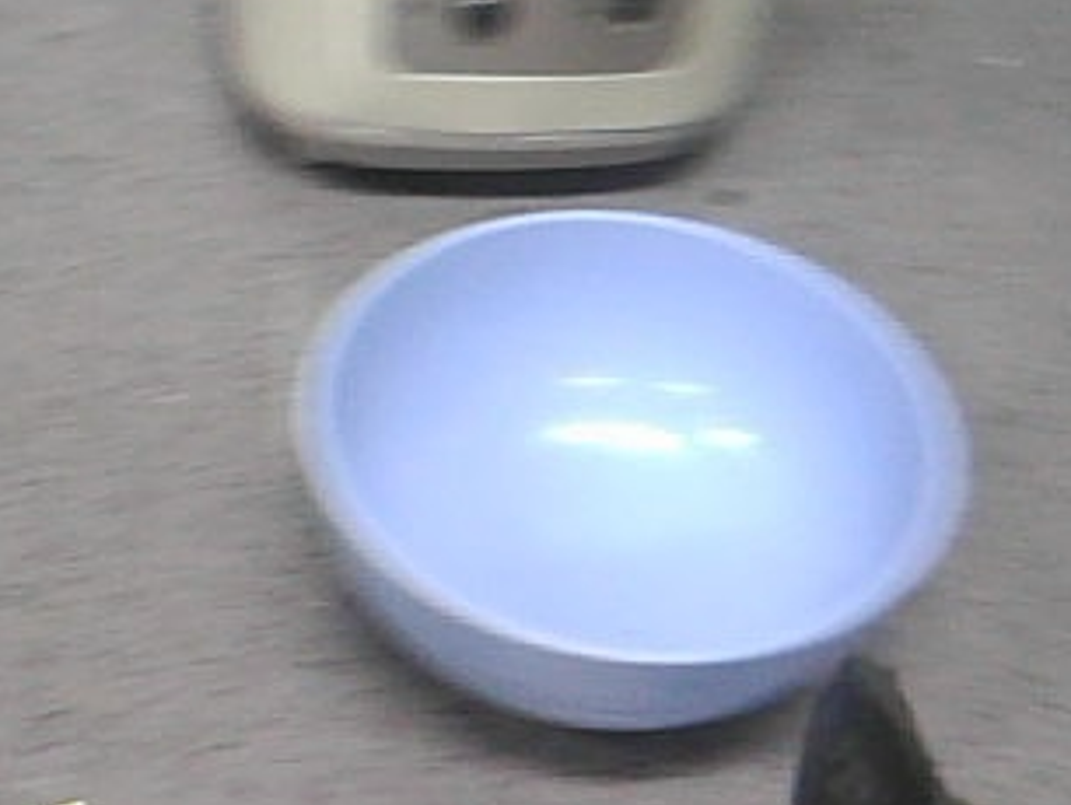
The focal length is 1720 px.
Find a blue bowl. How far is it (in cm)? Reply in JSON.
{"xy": [624, 467], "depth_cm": 40.4}
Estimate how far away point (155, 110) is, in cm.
50.9
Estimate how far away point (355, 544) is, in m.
0.329
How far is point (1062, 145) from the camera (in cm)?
52.8
